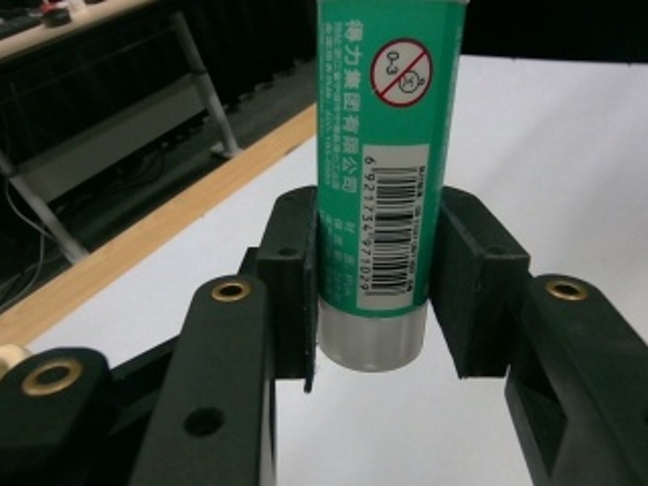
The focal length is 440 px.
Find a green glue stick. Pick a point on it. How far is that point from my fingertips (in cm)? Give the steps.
Where the fingertips would meet: pixel (382, 268), depth ≈ 11.2 cm
Green glue stick: pixel (387, 39), depth ≈ 7.3 cm
Forward = object depth - fingertip depth = 7.3 - 11.2 = -3.9 cm
Right of the fingertips ≈ -0.3 cm
Down from the fingertips ≈ -4.1 cm
Distance = √(forward² + right² + down²) = √((-3.9)² + (-0.3)² + (-4.1)²) = 5.7 cm
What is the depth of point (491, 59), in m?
0.556
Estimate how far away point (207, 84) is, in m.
1.722
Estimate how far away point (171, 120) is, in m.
1.727
